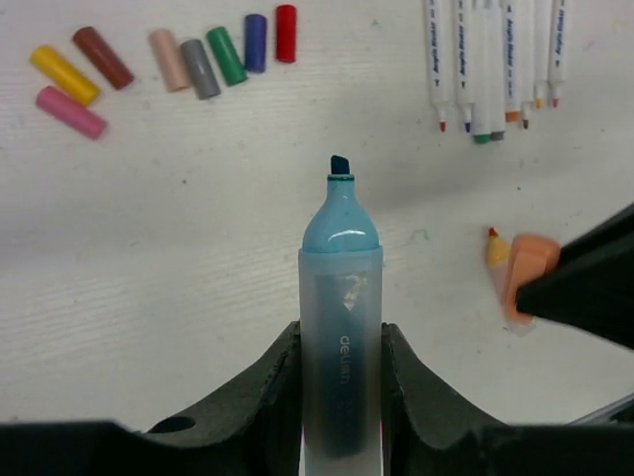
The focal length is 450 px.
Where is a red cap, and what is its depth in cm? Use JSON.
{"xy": [285, 13], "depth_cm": 26.4}
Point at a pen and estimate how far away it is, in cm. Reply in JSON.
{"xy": [434, 47], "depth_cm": 30.9}
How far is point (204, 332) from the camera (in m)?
0.29
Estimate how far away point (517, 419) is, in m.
0.42
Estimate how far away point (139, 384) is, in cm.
27.8
